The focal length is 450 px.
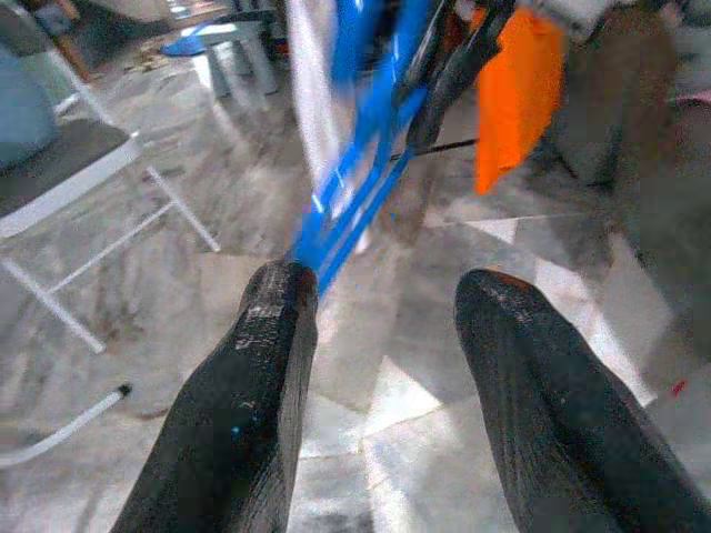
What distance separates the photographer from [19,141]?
972mm

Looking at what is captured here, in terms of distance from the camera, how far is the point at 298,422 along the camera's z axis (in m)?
0.072

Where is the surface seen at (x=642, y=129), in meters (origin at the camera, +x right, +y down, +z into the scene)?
(0.539, -0.253, 0.849)

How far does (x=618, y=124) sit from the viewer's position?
933 mm

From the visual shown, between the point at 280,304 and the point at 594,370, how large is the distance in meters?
0.049

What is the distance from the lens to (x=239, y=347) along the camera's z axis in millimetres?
65

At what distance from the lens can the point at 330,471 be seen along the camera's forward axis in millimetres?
812

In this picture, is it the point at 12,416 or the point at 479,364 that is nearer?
the point at 479,364

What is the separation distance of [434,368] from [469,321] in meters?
0.864

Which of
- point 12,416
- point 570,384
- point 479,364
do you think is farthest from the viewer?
point 12,416

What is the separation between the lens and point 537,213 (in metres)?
1.122

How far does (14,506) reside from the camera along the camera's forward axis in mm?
841

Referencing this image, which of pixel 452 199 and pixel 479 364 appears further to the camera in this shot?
pixel 452 199

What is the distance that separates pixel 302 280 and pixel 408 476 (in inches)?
31.67

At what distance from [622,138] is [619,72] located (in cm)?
13.3

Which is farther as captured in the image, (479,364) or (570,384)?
(479,364)

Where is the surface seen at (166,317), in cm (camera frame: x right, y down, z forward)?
(-46.8, 13.2, 108.3)

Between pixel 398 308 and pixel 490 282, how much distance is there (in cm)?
96.2

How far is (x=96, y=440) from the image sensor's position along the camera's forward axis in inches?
35.34

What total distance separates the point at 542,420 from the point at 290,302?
0.043m

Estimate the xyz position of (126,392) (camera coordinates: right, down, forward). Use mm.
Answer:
(-496, 277, 946)

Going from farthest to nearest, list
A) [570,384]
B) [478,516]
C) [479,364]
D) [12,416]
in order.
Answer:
[12,416]
[478,516]
[479,364]
[570,384]

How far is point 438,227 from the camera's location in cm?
120.5
